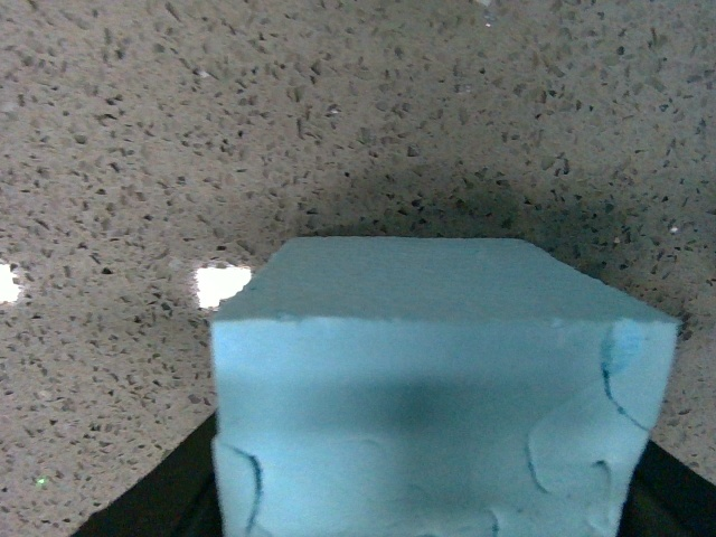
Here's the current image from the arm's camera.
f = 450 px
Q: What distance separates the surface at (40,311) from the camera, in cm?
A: Roughly 11.5 centimetres
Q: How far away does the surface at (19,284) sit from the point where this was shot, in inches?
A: Roughly 4.5 inches
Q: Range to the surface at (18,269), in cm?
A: Roughly 11.3 centimetres
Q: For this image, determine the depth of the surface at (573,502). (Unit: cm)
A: Roughly 5.8 centimetres
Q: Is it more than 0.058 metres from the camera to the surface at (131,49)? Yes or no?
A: Yes
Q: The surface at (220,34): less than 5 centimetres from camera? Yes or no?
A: No
